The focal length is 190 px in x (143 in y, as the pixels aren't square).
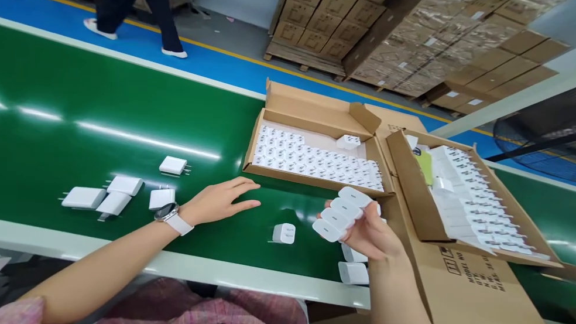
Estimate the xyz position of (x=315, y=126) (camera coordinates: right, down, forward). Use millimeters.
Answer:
(85, -153, 613)

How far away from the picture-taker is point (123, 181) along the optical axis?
0.31 metres

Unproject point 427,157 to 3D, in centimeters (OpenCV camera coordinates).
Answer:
(42.2, -2.3, 66.3)

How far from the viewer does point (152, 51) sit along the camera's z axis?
1571 mm

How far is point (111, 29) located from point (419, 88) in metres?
3.82

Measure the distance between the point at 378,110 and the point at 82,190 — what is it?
0.90 m

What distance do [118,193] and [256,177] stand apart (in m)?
0.28

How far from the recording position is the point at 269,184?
0.47 m

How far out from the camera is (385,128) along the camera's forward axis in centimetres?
69.8

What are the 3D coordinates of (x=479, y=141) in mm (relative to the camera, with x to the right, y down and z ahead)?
(1839, -280, 2162)

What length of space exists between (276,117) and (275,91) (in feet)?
0.56

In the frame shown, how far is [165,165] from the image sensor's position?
0.36 meters

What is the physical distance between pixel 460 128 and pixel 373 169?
0.43 meters

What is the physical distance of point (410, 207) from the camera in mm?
509

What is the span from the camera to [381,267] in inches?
13.18

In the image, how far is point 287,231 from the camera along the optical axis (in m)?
0.37

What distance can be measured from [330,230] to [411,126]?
0.68 m

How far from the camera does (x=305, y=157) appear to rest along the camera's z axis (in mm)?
500
